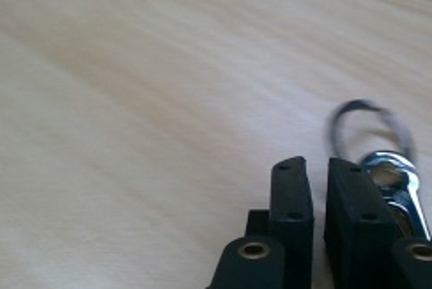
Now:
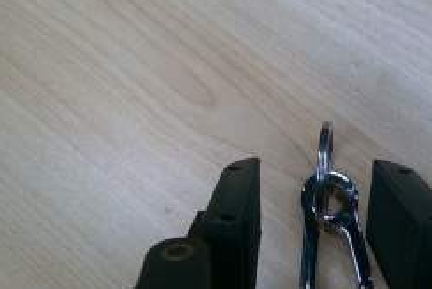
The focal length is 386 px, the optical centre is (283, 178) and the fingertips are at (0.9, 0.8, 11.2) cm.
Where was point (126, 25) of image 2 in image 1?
[249, 42]
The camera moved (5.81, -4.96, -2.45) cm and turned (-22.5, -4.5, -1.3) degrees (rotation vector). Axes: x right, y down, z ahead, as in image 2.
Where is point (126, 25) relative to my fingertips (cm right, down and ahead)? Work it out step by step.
In image 1: (249, 42)
Lens distortion: small
Without the rotation = (249, 42) rotated by (22.5, 4.5, 1.3) degrees = (281, -168)
Parallax in y = -168 - 25 = -193 px
Pixels from centre = -168 - 178 = -346 px
Depth = (focal length × move down - pixels from centre × move ahead) / parallax = (386 × (-4.96) - (-346) × (-2.45)) / (-193) = (-1914.56 - 847.7) / (-193) = -2762.26 / (-193) = 14.3 cm
Right of the camera = (x - centre x) × depth / focal length = (126 - 283) × 14.3 / 386 = -5.8 cm
Down from the camera = (y - centre y) × depth / focal length = (25 - 178) × 14.3 / 386 = -5.7 cm
From the fingertips = (right, down, depth) - fingertips = (-5.8, -5.7, 14.3) - (0.9, 0.8, 11.2) = (-6.7, -6.5, 3.1) cm
Would the fingertips close on that exact spot? no
